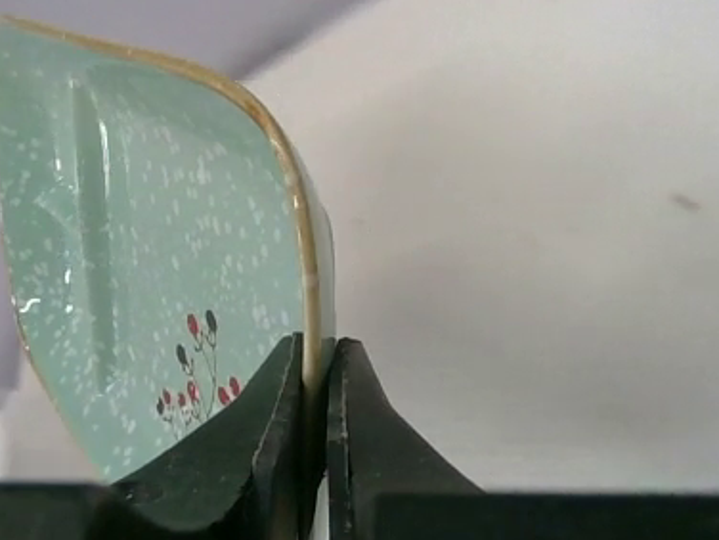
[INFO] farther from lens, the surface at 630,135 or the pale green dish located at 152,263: surface at 630,135
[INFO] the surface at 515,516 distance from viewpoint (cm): 3.3
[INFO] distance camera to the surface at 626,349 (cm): 30.5
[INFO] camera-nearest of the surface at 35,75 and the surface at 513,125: surface at 35,75
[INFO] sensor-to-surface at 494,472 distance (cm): 34.1
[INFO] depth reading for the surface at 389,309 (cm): 41.6
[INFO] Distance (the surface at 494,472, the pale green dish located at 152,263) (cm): 19.8
